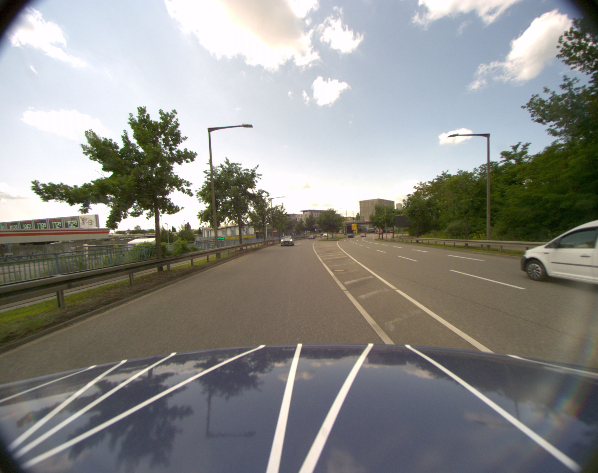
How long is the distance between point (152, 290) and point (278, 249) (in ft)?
61.4

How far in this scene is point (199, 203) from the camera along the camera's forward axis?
21.9 m

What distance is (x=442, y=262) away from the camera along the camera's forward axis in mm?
11830

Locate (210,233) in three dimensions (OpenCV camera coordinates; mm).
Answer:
(-25499, -1401, 59386)

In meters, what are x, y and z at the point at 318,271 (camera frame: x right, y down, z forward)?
(0.89, 1.54, 10.01)

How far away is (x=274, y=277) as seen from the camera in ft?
28.3

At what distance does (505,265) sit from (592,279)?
6.68 m

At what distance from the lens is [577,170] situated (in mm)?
13300

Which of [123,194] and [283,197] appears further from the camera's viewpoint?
[283,197]

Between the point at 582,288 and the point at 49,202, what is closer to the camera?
the point at 582,288

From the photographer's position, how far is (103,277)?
5.20 m

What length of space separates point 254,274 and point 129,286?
4.41 m

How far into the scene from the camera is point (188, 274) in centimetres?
869

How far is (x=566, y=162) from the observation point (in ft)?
45.9

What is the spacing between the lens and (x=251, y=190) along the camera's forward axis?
832 inches

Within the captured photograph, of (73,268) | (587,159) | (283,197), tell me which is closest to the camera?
(73,268)

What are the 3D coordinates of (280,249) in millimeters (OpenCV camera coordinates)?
(-2371, 1251, 25445)

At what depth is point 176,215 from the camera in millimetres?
10414

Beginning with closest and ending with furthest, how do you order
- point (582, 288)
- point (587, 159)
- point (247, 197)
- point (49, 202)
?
point (582, 288)
point (49, 202)
point (587, 159)
point (247, 197)

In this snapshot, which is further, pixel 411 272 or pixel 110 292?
pixel 411 272

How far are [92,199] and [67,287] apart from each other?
3344mm

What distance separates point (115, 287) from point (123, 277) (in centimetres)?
205

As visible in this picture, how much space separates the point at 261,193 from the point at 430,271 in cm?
1622
